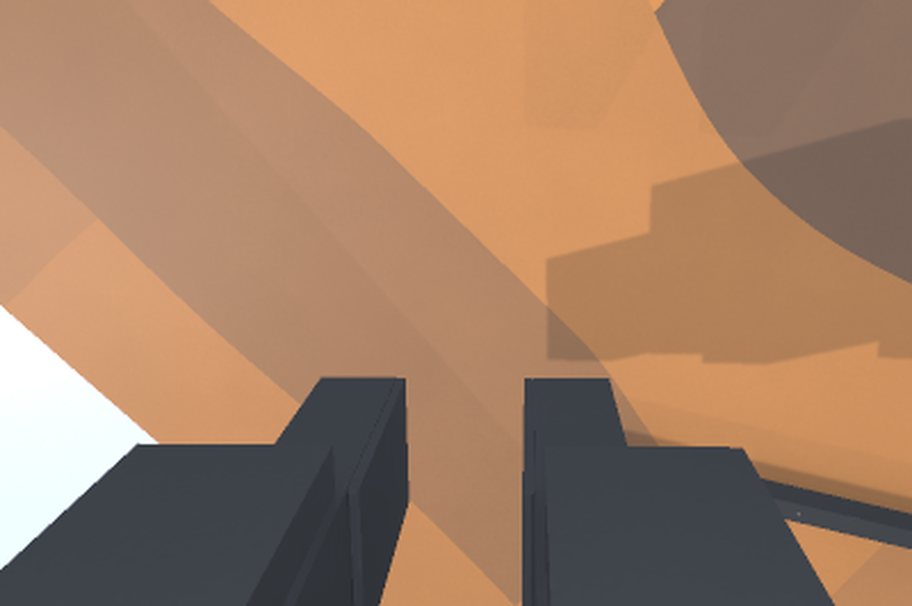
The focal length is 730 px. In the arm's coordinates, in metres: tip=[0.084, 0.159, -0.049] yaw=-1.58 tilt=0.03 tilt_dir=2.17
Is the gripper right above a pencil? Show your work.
Pencil: pixel (906, 529)
Where the gripper would land: (486, 349)
Gap right in the picture ≈ 0.087 m
Gap up in the picture ≈ -0.035 m
Picture right, in the arm's axes = (cos(yaw), sin(yaw)) = (cos(-1.58), sin(-1.58)) = (-0.009, -1.000)
Picture up, in the arm's axes = (-sin(yaw), cos(yaw)) = (1.000, -0.009)
Move = gap right × picture right + gap up × picture up = 0.087 × (-0.009, -1.000) + (-0.035) × (1.000, -0.009) = (-0.036, -0.087) m
Target = tip + move = (0.084, 0.159) + (-0.036, -0.087) = (0.048, 0.072) m
Distance to move = √((-0.036)² + (-0.087)²) = 0.094 m
Lined up (within 0.02 m)? 0.094 ≥ 0.02, so no
